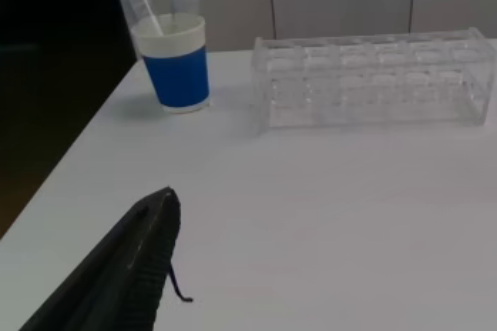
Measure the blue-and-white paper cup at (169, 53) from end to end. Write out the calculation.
Real size ≈ 10.7 cm
Edges: (167, 14), (173, 112)
Size in the image = √((173 - 167)² + (112 - 14)²) = 98 px
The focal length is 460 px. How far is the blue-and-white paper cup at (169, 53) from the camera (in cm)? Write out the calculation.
Depth = focal length × real size / size in the image = 460 × 10.7 / 98 = 50.2 cm
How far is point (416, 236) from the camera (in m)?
0.358
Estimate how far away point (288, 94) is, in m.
0.475
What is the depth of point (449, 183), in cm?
40.7
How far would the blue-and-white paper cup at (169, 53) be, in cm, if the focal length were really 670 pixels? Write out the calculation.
Depth = focal length × real size / size in the image = 670 × 10.7 / 98 = 73.2 cm
